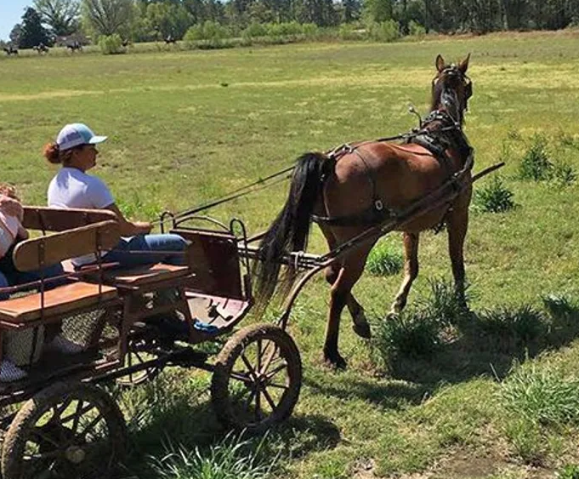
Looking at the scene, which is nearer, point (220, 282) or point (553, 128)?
point (220, 282)

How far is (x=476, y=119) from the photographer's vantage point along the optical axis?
24.3 meters

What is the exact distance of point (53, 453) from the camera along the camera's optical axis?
4594 millimetres

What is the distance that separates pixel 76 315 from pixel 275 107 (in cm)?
2708

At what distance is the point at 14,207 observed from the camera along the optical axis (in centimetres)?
470

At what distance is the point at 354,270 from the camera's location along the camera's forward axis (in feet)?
23.1

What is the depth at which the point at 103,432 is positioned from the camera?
5.14 m

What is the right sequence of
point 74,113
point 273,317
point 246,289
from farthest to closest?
point 74,113, point 273,317, point 246,289

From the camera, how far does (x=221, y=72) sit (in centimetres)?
5457

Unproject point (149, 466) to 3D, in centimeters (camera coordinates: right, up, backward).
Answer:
(-92, -149, -518)

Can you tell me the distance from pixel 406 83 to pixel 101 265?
34605 millimetres

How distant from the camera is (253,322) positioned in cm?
781

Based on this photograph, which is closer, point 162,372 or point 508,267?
point 162,372

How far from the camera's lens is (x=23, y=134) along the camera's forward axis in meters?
25.6

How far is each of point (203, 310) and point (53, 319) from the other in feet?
6.02

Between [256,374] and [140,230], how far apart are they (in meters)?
1.34

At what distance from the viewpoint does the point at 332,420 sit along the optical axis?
589cm

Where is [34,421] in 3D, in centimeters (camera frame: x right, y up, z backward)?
(-139, -99, -430)

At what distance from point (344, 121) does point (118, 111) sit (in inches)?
411

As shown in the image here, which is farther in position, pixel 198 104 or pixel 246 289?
pixel 198 104

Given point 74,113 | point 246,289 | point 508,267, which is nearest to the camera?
point 246,289

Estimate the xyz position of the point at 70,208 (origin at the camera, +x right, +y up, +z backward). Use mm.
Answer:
(-1451, 209, -5270)

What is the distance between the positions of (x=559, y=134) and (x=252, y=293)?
1428cm
